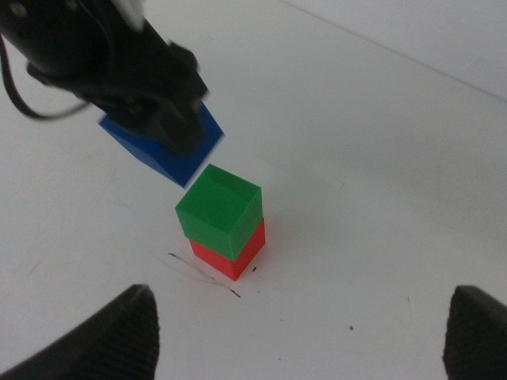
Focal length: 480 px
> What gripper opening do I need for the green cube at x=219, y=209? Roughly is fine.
7 cm
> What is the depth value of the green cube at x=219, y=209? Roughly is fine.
38 cm
